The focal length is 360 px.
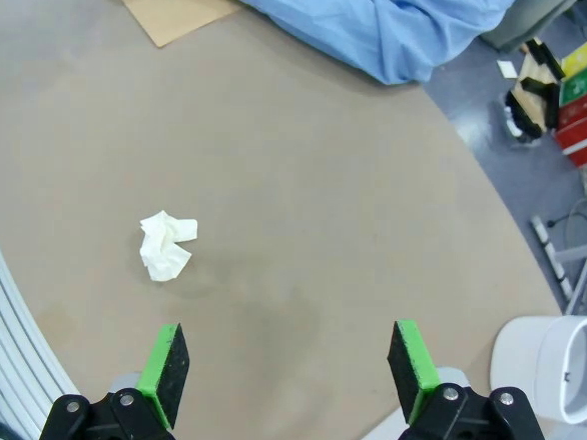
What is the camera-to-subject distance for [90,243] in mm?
366

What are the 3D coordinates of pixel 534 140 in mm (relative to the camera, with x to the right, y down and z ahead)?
(1250, -422, 1574)

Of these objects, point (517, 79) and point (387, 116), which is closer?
point (387, 116)

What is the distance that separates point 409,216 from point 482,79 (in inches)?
66.37

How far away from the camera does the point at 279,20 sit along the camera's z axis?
436 mm

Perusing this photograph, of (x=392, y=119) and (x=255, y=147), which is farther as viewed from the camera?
(x=392, y=119)

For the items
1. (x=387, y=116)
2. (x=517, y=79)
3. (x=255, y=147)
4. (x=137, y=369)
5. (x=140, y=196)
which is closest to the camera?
(x=137, y=369)

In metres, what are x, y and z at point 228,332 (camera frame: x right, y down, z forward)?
(-0.070, 0.121, 0.376)

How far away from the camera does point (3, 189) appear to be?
353 millimetres

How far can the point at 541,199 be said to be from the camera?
1607mm

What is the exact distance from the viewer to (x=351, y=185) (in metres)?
0.434

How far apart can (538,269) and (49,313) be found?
2.191ft

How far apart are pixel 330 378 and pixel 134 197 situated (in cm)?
30.1

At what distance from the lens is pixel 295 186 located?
0.421 metres

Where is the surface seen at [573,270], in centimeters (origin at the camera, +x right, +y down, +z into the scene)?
(156.4, 27.1, 159.3)

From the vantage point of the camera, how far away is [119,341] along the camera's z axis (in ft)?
1.153

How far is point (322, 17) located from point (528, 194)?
5.431ft

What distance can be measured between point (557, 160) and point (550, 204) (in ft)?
1.012

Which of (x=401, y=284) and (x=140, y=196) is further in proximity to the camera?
(x=401, y=284)

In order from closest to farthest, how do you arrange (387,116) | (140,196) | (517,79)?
(140,196) → (387,116) → (517,79)

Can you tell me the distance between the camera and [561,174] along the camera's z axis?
1.686 m

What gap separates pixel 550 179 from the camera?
165.1 centimetres

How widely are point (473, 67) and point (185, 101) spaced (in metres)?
1.803
